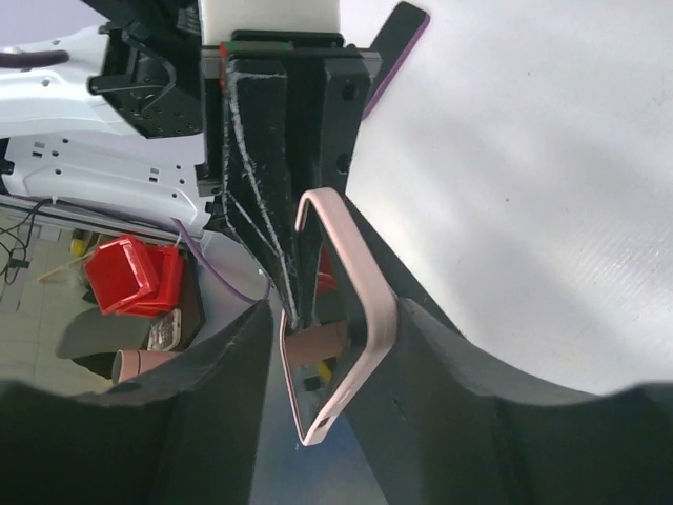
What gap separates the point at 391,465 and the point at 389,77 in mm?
437

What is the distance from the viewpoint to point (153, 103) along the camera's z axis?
25.7 cm

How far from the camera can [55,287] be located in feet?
9.597

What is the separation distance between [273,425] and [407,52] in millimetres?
503

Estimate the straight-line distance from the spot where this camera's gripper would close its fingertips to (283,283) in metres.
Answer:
0.060

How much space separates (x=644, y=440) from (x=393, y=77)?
53.2 centimetres

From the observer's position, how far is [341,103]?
0.175 meters

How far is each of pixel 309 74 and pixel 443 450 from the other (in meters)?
0.150

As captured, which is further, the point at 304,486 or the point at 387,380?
the point at 304,486

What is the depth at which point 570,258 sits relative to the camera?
1.011 feet

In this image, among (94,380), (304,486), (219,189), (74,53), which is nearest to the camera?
(219,189)

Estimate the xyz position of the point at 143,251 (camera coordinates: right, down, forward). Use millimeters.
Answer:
(-379, -12, 797)

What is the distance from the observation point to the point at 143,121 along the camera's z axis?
0.272 metres

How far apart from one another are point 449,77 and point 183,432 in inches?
18.00

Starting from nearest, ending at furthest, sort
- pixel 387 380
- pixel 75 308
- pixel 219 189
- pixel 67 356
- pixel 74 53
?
1. pixel 219 189
2. pixel 74 53
3. pixel 387 380
4. pixel 67 356
5. pixel 75 308

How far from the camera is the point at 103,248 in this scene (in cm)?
79.6

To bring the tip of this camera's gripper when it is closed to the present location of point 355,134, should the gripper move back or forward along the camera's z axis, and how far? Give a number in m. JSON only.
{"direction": "forward", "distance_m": 0.039}

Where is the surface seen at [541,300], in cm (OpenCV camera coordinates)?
(15.9, 3.3, 31.8)

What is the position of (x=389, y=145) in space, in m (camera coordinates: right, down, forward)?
(0.062, -0.134, 0.487)

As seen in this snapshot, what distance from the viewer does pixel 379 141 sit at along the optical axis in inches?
19.76

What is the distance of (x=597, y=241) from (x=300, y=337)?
0.232 m

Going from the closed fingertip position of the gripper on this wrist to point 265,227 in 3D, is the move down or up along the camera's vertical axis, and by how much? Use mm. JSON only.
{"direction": "up", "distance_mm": 33}

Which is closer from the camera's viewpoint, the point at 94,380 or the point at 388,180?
the point at 388,180

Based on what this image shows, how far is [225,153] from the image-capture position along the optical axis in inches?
7.69

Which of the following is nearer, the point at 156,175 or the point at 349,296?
the point at 349,296

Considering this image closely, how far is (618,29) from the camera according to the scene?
31.4cm

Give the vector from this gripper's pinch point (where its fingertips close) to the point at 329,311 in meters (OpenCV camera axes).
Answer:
(-0.003, 0.009, 0.052)
